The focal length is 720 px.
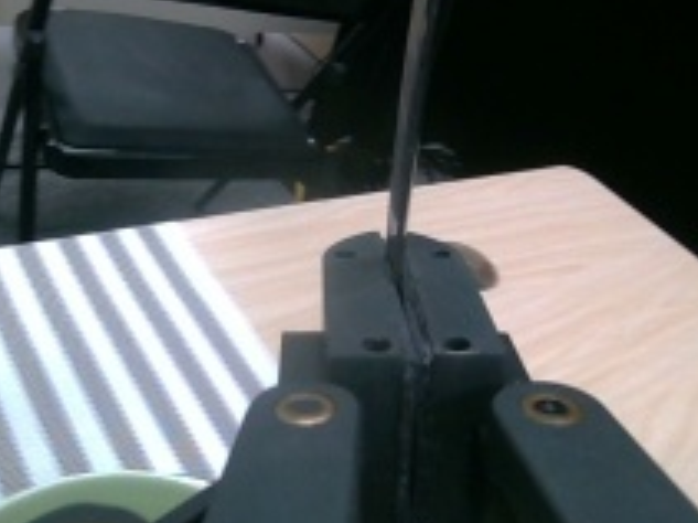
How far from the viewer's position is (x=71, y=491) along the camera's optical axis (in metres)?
0.204

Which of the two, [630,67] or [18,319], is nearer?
[18,319]

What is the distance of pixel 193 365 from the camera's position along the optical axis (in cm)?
34.2

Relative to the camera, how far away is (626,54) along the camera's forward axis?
1.293 metres

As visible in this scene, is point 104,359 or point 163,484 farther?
point 104,359

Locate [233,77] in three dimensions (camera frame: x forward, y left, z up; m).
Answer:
(1.098, 0.180, 0.284)

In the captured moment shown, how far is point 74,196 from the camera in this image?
1288 millimetres

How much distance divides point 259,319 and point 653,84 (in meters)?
1.107

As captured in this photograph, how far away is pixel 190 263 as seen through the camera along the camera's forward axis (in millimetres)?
396

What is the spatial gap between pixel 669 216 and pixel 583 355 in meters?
0.924

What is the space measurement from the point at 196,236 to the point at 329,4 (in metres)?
0.615

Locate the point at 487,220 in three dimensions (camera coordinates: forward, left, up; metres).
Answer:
(0.552, -0.105, 0.032)

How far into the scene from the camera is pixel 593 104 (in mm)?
1358

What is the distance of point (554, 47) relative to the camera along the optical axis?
4.595ft

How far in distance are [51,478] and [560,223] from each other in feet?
1.440

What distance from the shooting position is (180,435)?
0.310 m

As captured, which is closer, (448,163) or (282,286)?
(282,286)
